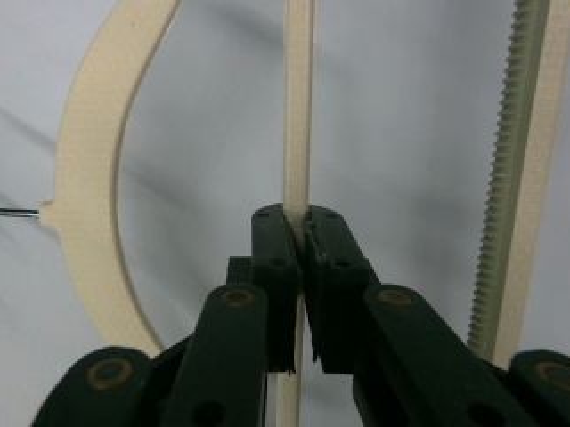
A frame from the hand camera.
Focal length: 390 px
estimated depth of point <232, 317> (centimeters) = 6.2
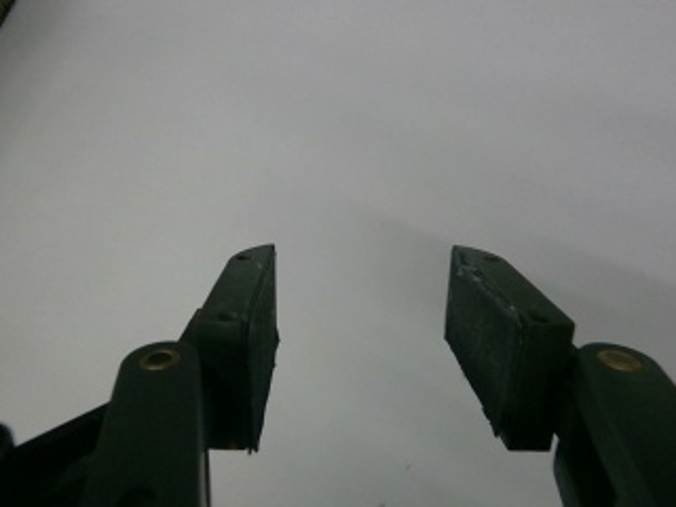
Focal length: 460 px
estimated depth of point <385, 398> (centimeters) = 18.0
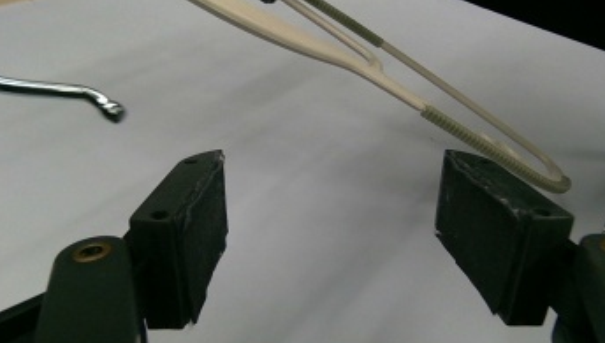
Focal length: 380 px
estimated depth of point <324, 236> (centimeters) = 21.7
